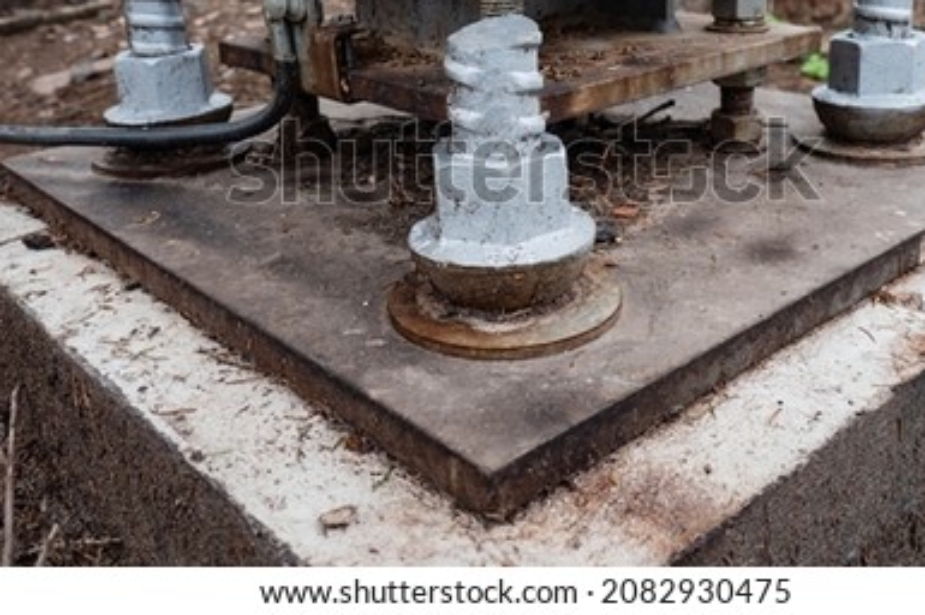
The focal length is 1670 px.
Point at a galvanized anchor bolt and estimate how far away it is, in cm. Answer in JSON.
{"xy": [500, 181], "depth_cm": 85.2}
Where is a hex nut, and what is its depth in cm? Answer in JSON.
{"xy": [880, 66], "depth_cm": 111.7}
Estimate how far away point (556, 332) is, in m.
0.876
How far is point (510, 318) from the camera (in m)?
0.884
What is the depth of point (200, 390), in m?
0.898
